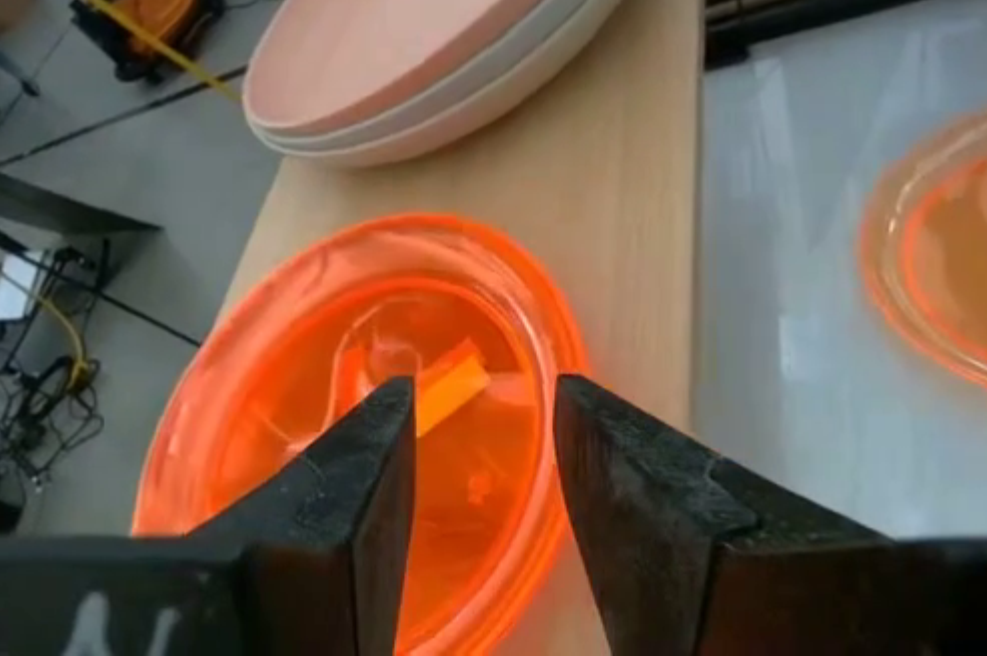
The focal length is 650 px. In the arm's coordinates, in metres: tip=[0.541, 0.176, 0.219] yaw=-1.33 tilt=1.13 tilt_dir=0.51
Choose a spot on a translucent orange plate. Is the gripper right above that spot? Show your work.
Translucent orange plate: pixel (965, 217)
Where the gripper would land: below the image
Error right in the image ≈ 0.150 m
Error up in the image ≈ 0.157 m
Image right, in the arm's axes = (cos(yaw), sin(yaw)) = (cos(-1.33), sin(-1.33)) = (0.238, -0.971)
Image up, in the arm's axes = (-sin(yaw), cos(yaw)) = (0.971, 0.238)
Move = error right × image right + error up × image up = 0.150 × (0.238, -0.971) + 0.157 × (0.971, 0.238) = (0.188, -0.108) m
Goal = tip + move = (0.541, 0.176) + (0.188, -0.108) = (0.729, 0.068) m
Distance to move = √(0.188² + (-0.108)²) = 0.217 m
Lined up (within 0.02 m)? 0.217 ≥ 0.02, so no
